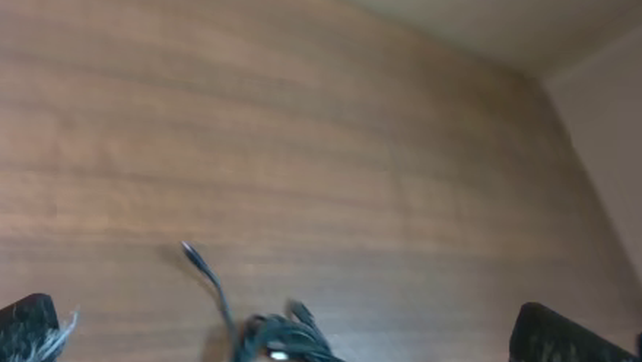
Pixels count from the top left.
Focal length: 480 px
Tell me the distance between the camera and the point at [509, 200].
71.6 cm
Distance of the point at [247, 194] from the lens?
43.4 cm
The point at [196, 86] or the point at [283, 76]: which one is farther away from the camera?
The point at [283, 76]
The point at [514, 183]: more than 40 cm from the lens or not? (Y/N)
Y
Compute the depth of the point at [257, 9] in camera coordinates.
56.2 cm
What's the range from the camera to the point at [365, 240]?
50.0 cm
